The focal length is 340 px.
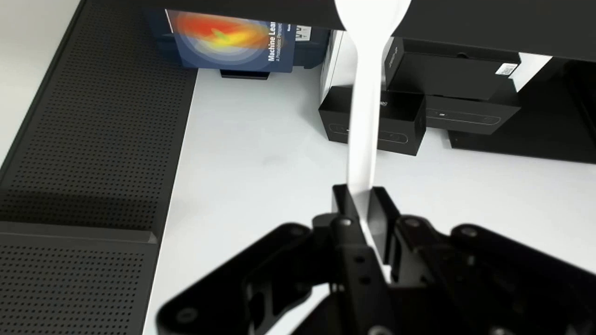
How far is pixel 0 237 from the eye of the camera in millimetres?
606

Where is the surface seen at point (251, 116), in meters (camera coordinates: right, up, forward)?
(-0.112, 0.125, 0.799)

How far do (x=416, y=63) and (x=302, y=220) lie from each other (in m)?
0.37

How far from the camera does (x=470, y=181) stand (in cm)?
81.4

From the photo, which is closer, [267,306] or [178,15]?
[267,306]

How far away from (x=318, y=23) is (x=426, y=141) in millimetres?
564

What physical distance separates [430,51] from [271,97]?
385mm

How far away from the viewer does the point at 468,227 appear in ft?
0.40

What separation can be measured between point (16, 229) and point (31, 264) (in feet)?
0.22

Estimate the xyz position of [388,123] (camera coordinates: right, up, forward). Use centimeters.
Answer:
(17.3, 8.9, 66.5)

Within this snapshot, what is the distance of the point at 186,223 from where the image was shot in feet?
2.23

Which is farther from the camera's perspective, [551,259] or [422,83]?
[422,83]

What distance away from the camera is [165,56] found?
2.561 ft

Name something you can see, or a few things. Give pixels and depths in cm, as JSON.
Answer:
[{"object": "spoon", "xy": [367, 107], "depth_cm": 16.4}]

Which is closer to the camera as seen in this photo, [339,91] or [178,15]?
[178,15]

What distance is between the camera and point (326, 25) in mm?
368

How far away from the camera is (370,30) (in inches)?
6.00

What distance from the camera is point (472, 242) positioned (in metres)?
0.12
